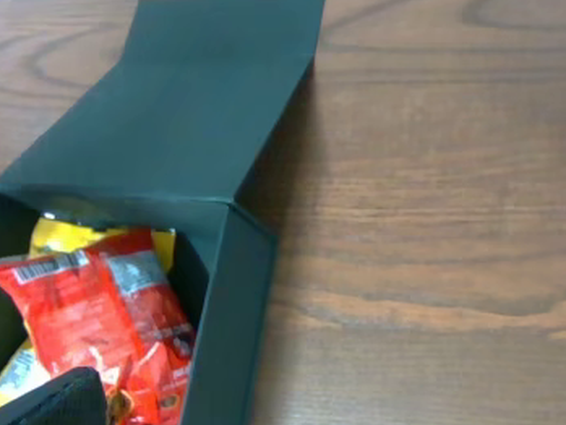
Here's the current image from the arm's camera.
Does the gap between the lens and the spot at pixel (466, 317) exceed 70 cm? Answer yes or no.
No
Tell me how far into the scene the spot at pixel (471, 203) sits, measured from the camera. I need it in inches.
I'd say 14.3 in.
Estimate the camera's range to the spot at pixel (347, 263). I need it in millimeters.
That's 381 mm.
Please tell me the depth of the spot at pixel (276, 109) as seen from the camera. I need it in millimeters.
398 mm from the camera.
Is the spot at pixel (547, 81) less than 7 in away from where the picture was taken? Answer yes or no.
No
